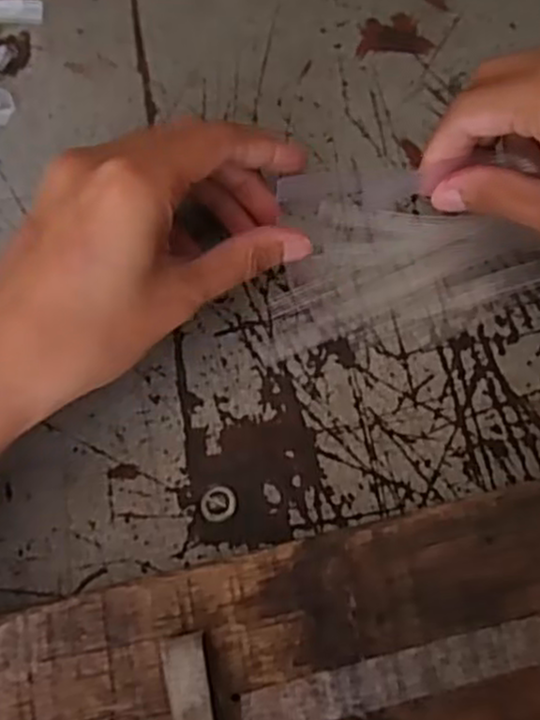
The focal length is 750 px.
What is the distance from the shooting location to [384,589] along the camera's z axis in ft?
0.684

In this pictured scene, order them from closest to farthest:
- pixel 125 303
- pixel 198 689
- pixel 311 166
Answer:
pixel 198 689, pixel 125 303, pixel 311 166

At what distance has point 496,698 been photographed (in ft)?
0.655

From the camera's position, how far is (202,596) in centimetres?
21.6

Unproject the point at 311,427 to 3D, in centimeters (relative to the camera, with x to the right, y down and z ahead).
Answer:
(1.6, 2.3, 27.2)

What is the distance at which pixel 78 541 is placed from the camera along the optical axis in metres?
0.277

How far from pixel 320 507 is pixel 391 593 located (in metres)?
0.060

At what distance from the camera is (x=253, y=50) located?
12.51 inches

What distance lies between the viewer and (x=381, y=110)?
29.9cm

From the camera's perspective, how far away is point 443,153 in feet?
0.791

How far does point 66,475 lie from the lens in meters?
0.284

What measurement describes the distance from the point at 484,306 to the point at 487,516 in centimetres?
9.1

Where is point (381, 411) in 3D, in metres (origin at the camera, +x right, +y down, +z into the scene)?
(0.041, 0.018, 0.269)

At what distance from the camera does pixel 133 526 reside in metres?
0.276

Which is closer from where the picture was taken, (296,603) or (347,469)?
(296,603)

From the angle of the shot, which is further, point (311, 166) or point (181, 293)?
point (311, 166)

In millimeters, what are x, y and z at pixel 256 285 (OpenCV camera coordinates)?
(-4, -29, 289)

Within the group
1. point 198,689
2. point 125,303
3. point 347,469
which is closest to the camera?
point 198,689

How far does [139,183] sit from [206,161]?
2.8 centimetres

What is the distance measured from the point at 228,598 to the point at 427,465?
0.278ft

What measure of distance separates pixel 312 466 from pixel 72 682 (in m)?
0.095

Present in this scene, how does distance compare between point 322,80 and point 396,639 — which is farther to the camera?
point 322,80

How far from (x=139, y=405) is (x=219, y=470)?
38mm
